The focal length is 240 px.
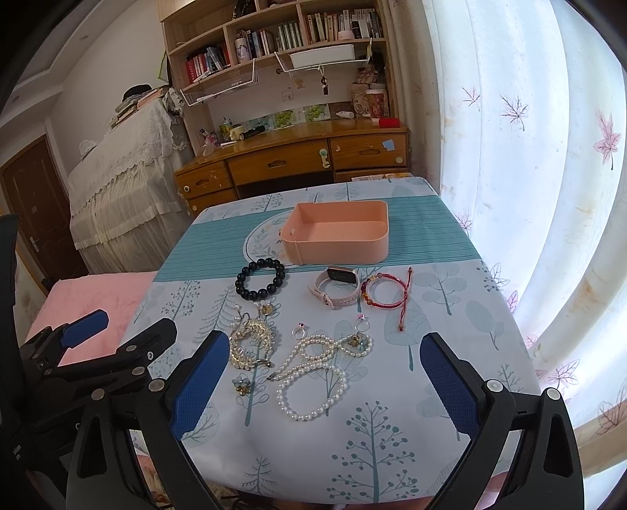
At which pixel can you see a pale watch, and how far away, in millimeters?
[337,288], 346 millimeters

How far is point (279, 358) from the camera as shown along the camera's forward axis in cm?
27.7

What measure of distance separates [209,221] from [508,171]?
706mm

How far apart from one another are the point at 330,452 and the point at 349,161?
1019 mm

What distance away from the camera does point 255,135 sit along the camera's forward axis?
1.262m

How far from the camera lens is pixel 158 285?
43.6 centimetres

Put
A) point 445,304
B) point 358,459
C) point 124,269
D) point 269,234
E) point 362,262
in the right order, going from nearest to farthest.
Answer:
point 358,459, point 445,304, point 362,262, point 269,234, point 124,269

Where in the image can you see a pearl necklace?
(314, 377)

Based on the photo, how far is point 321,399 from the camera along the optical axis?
0.759 ft

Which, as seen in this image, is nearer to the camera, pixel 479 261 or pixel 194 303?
pixel 479 261

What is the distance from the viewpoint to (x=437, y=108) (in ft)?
2.031

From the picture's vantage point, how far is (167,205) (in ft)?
3.647

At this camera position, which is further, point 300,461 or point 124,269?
point 124,269

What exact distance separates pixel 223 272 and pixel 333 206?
9.60 inches

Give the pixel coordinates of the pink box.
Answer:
(337, 235)

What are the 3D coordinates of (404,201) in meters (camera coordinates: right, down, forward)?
(0.178, -0.152, 0.500)

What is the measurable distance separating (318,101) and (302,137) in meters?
0.552

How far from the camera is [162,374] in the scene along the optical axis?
0.273 m

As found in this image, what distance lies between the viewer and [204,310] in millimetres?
356

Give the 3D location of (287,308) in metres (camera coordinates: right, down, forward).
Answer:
(-0.052, 0.054, 0.334)

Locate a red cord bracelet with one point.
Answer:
[386, 292]
